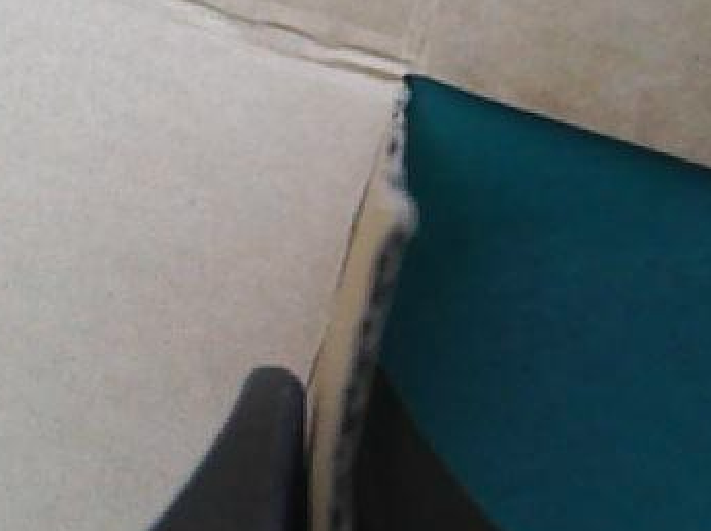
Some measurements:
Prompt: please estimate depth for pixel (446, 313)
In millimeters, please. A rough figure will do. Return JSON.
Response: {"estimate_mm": 160}

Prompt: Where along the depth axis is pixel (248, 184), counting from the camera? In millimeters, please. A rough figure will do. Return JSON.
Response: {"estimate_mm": 157}

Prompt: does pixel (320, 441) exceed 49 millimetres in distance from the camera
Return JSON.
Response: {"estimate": true}

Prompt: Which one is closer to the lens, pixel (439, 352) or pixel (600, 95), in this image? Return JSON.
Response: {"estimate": "pixel (600, 95)"}

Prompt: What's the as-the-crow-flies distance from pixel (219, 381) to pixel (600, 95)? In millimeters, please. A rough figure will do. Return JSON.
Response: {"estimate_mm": 79}

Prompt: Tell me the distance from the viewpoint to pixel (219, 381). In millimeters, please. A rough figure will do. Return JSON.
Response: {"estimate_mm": 174}

